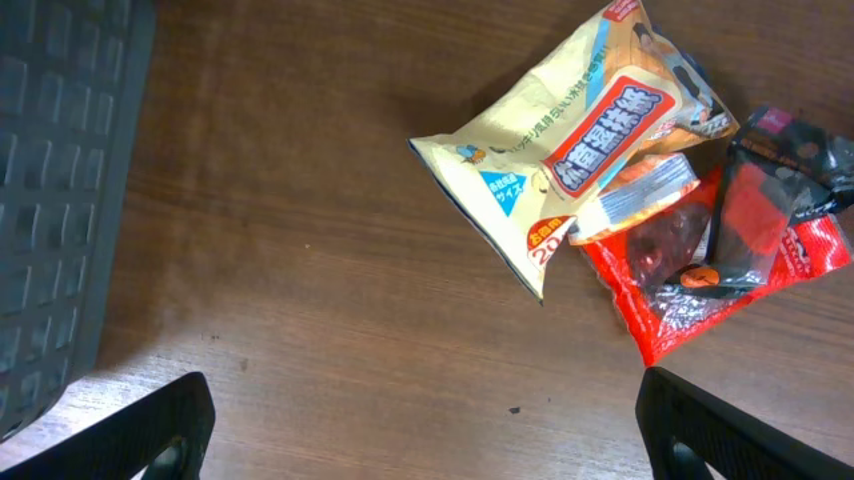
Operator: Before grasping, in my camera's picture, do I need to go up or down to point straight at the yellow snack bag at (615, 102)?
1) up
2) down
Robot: 1
